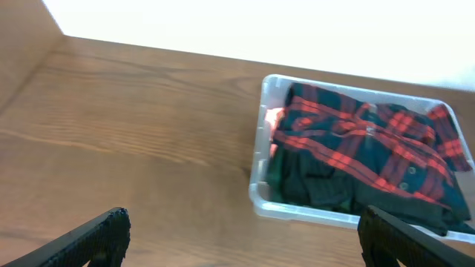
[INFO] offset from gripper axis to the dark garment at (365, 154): 0.21 m to the right, 0.13 m down.
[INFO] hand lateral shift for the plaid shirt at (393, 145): 0.25 m to the right.
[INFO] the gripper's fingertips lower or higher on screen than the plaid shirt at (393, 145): Lower.
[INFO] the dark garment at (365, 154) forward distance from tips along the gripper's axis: 0.27 m.
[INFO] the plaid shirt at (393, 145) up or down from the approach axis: Down.
